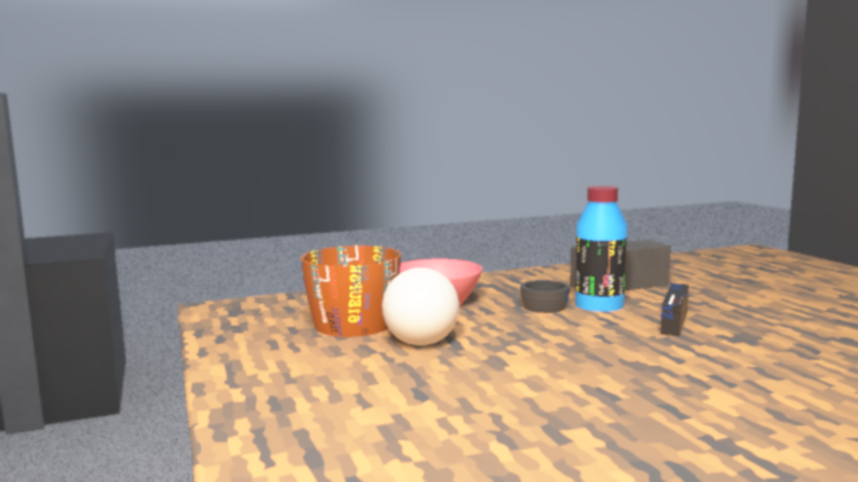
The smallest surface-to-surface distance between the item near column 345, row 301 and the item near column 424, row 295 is 9mm.
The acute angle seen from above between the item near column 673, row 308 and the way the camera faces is 24 degrees.
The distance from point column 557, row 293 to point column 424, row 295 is 174mm.
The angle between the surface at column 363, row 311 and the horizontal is 80 degrees.
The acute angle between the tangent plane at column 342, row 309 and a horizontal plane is 80 degrees.
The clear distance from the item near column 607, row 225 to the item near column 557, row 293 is 8mm.
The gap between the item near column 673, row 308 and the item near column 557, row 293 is 94mm.
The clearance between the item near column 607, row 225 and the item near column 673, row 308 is 44mm.
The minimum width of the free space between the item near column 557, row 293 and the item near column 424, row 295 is 107mm.
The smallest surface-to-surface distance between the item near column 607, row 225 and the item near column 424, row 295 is 156mm.
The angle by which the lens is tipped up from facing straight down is 79 degrees.
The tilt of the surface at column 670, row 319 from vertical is 0 degrees.
